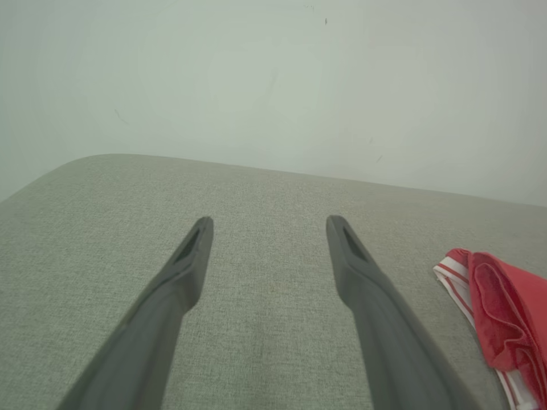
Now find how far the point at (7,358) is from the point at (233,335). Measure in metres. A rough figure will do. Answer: about 0.15 m
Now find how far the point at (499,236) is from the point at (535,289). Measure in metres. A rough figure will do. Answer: about 0.16 m
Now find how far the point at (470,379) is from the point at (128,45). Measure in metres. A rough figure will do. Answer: about 0.69 m
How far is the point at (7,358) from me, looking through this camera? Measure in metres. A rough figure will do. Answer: about 0.16 m
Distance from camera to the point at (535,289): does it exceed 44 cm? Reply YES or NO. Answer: NO
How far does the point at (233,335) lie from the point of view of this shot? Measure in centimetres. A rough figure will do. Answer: about 19 cm
